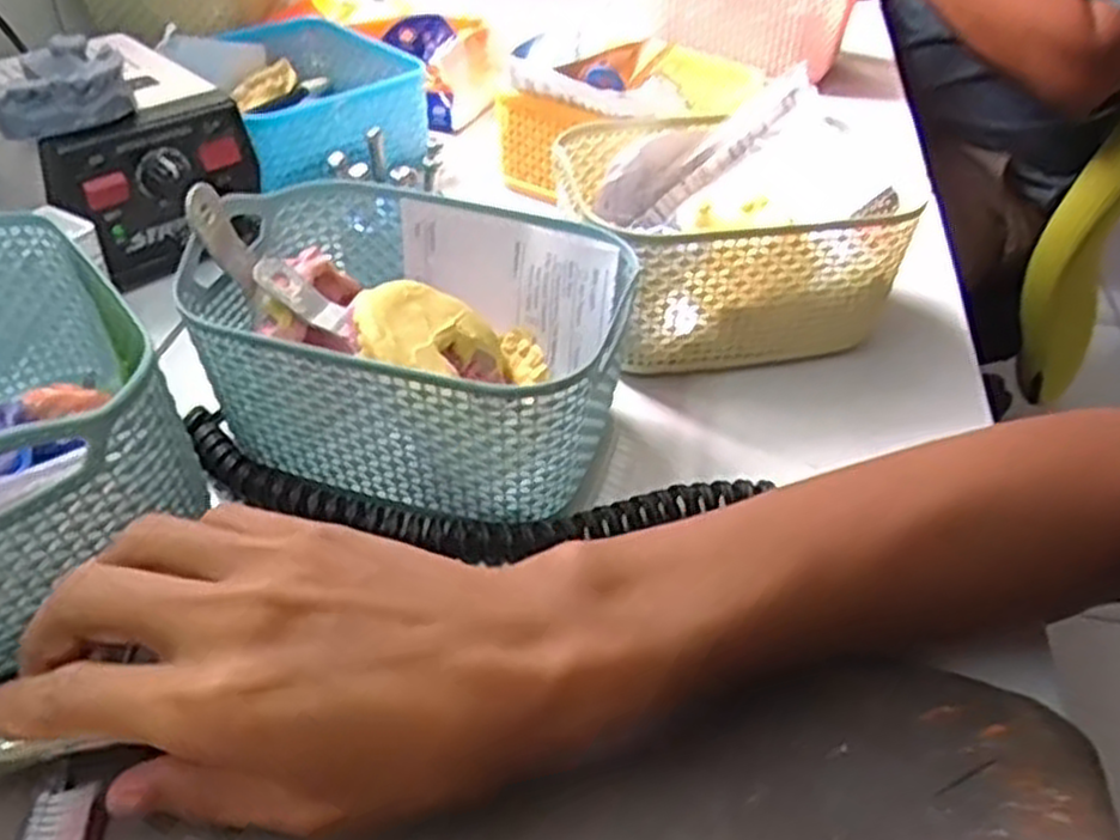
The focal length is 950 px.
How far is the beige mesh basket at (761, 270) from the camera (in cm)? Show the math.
Edges: (557, 207), (926, 207)
Real size ≈ 18.5 cm
Apparent size = 926 − 557 = 369 px
Distance from the camera = focal length × real size / apparent size = 950 × 18.5 / 369 = 47.6 cm
